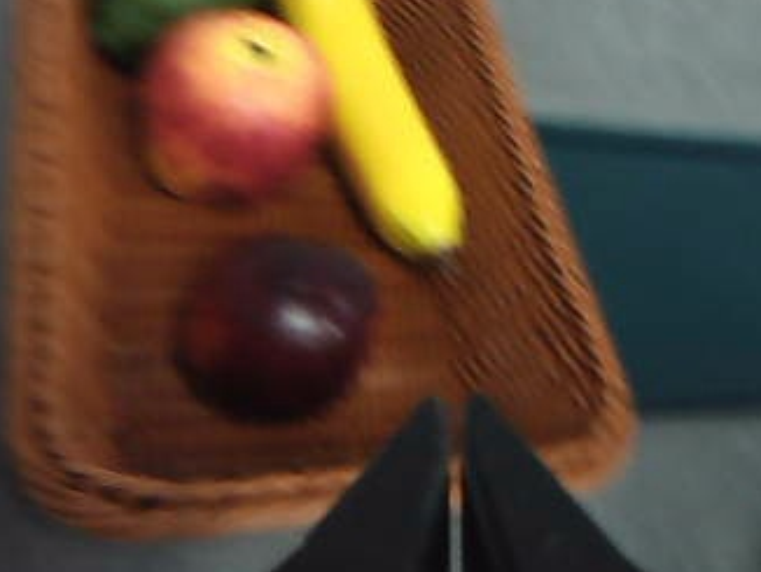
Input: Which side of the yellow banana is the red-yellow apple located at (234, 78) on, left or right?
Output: left
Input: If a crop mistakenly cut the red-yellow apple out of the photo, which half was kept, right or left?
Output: right
